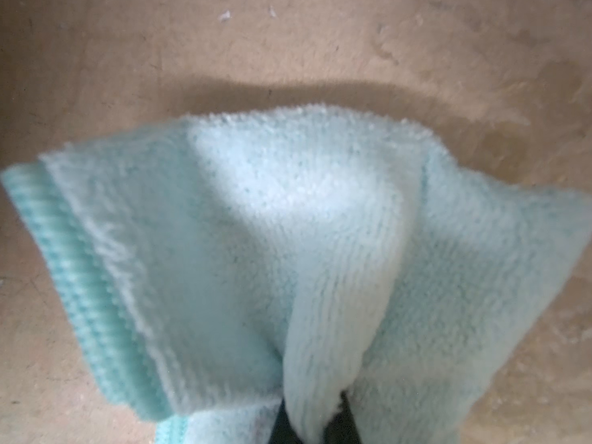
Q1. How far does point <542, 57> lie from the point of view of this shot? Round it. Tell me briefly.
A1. Estimated at 3 inches.

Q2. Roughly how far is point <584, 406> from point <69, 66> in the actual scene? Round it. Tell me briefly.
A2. Around 8 inches, point to point.

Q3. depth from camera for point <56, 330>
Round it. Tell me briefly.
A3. Maybe 4 inches.

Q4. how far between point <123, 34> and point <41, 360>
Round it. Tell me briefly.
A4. Around 5 inches.

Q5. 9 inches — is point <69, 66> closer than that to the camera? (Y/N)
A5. Y

